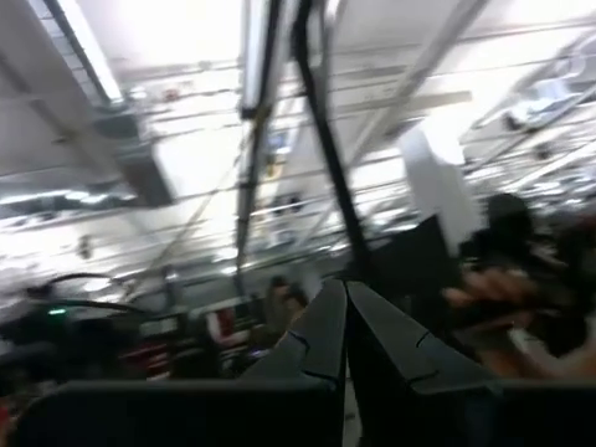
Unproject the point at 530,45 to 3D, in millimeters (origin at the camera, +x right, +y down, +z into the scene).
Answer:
(1883, -1442, 3184)

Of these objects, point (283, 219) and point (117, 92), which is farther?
point (283, 219)

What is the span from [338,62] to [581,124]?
10.931ft

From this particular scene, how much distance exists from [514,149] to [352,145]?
2.060 m

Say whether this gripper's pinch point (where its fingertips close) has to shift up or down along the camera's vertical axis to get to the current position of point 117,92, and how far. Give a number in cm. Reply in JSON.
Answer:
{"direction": "up", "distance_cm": 79.6}

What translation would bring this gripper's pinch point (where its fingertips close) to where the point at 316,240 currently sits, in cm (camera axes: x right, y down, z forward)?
(21.1, 18.7, 485.9)

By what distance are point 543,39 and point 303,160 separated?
2301 millimetres

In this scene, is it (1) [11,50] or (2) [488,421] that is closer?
(2) [488,421]

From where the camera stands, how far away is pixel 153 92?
2.676 meters

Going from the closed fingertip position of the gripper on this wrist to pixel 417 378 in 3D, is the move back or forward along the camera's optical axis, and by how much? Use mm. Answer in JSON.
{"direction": "back", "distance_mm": 51}

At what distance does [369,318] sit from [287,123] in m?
3.485

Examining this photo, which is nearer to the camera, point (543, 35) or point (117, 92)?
point (117, 92)

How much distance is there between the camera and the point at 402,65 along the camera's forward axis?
3076 mm

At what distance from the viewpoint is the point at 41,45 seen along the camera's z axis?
2224mm

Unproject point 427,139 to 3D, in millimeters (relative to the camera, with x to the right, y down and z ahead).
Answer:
(1195, -771, 3673)

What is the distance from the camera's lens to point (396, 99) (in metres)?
3.339

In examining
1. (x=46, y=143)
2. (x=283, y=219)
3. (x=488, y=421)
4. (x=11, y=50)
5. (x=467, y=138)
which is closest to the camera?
(x=488, y=421)

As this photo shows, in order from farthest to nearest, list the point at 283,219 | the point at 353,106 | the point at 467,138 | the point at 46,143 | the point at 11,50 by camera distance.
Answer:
the point at 283,219
the point at 467,138
the point at 353,106
the point at 46,143
the point at 11,50

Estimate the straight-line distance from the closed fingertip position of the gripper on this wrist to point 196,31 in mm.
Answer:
2500

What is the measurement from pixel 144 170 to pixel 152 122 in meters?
0.391

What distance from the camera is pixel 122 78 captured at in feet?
8.190

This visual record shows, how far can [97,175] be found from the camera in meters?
3.485

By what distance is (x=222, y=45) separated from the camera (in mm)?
2419

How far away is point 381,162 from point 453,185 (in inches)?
51.11

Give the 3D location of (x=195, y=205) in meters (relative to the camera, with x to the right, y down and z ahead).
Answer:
(-1.063, -0.187, 4.219)

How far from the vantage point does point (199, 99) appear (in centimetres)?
284.9

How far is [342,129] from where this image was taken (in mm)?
3669
